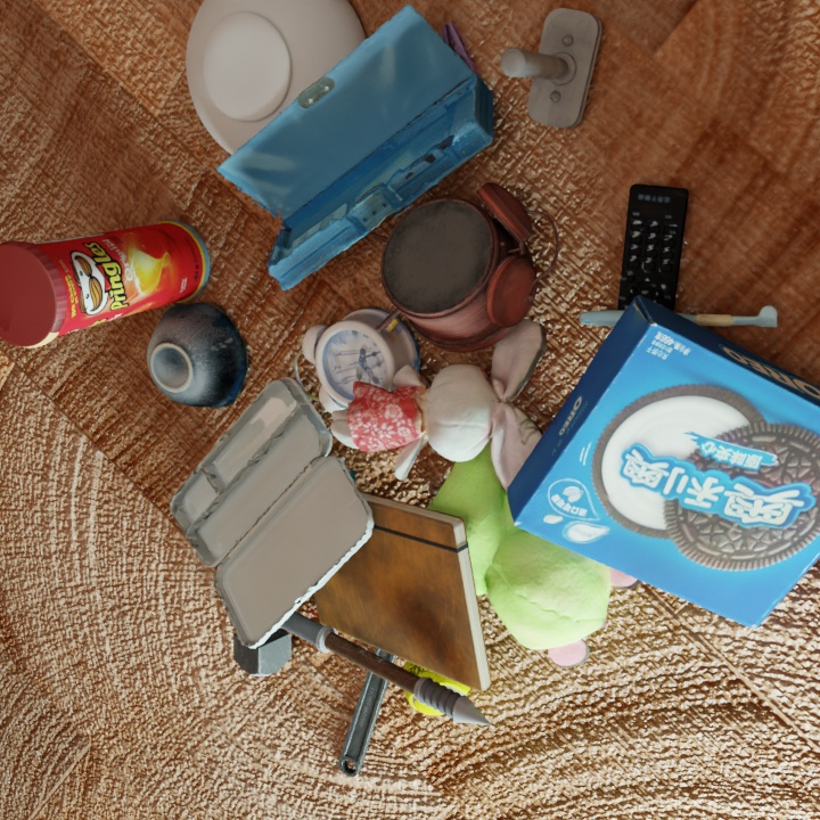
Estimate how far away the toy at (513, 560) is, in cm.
91.5
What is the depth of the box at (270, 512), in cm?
98.9
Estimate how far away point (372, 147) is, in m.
0.809
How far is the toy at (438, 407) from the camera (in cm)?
88.1
